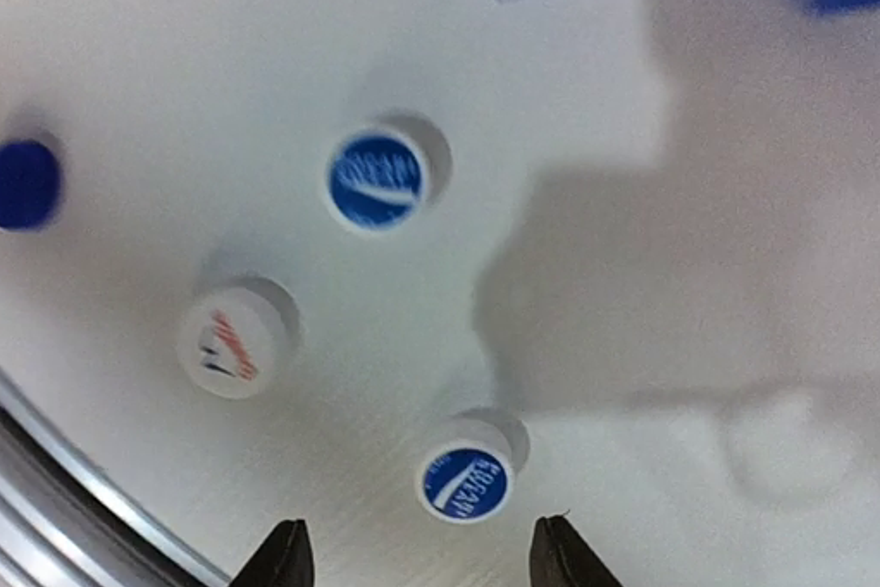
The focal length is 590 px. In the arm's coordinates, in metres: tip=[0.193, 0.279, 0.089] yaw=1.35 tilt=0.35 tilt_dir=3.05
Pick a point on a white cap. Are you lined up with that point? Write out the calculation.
White cap: at (236, 334)
Where the gripper would land: (431, 396)
Error right in the image ≈ -0.055 m
Error up in the image ≈ 0.022 m
Image right, in the arm's axes = (cos(yaw), sin(yaw)) = (cos(1.35), sin(1.35)) = (0.219, 0.976)
Image up, in the arm's axes = (-sin(yaw), cos(yaw)) = (-0.976, 0.219)
Move = error right · image right + error up · image up = -0.055 · (0.219, 0.976) + 0.022 · (-0.976, 0.219) = (-0.034, -0.049) m
Goal = tip + move = (0.193, 0.279) + (-0.034, -0.049) = (0.159, 0.230) m
Length of the move = √((-0.034)² + (-0.049)²) = 0.060 m
Lined up (within 0.02 m)? 0.060 ≥ 0.02, so no
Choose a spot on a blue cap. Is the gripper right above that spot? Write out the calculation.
Blue cap: at (23, 178)
Where the gripper would land: (431, 396)
Error right in the image ≈ -0.133 m
Error up in the image ≈ 0.072 m
Image right, in the arm's axes = (cos(yaw), sin(yaw)) = (cos(1.35), sin(1.35)) = (0.219, 0.976)
Image up, in the arm's axes = (-sin(yaw), cos(yaw)) = (-0.976, 0.219)
Move = error right · image right + error up · image up = -0.133 · (0.219, 0.976) + 0.072 · (-0.976, 0.219) = (-0.099, -0.114) m
Goal = tip + move = (0.193, 0.279) + (-0.099, -0.114) = (0.094, 0.165) m
Length of the move = √((-0.099)² + (-0.114)²) = 0.151 m
Lined up (within 0.02 m)? 0.151 ≥ 0.02, so no
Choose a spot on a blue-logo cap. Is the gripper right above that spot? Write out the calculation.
Blue-logo cap: at (464, 488)
Where the gripper would land: (431, 396)
Error right in the image ≈ 0.010 m
Error up in the image ≈ -0.024 m
Image right, in the arm's axes = (cos(yaw), sin(yaw)) = (cos(1.35), sin(1.35)) = (0.219, 0.976)
Image up, in the arm's axes = (-sin(yaw), cos(yaw)) = (-0.976, 0.219)
Move = error right · image right + error up · image up = 0.010 · (0.219, 0.976) + (-0.024) · (-0.976, 0.219) = (0.026, 0.005) m
Goal = tip + move = (0.193, 0.279) + (0.026, 0.005) = (0.219, 0.284) m
Length of the move = √(0.026² + 0.005²) = 0.026 m
Lined up (within 0.02 m)? 0.026 ≥ 0.02, so no
